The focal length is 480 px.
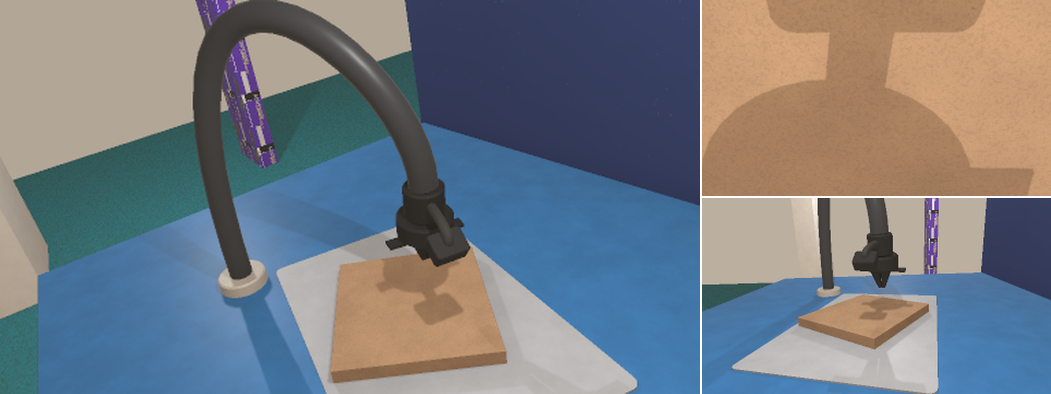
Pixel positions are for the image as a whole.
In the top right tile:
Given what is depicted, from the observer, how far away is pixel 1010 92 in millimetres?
154

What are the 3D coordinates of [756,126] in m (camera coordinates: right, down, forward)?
(-0.040, 0.009, 0.160)

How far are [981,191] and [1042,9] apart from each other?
7.6cm

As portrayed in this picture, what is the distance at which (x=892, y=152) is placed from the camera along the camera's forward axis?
16.9 cm

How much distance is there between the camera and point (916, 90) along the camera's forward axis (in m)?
0.153

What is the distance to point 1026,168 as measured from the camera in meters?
0.175

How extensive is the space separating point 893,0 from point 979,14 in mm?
25

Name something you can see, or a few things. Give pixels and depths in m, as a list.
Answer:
- box (868, 83): 0.151 m

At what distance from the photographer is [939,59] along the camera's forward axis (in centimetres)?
14.6

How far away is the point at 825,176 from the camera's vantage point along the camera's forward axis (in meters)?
0.176

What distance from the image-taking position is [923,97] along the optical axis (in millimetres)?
155

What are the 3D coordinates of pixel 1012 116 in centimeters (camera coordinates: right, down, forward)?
(4.5, 0.6, 16.1)

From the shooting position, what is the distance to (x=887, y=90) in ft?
0.502
